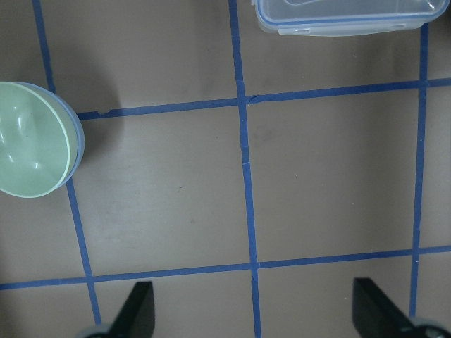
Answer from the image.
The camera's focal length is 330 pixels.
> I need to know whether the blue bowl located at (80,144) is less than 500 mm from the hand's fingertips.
Yep.
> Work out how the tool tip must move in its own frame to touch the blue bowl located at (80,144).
Left 190 mm, up 61 mm, forward 244 mm.
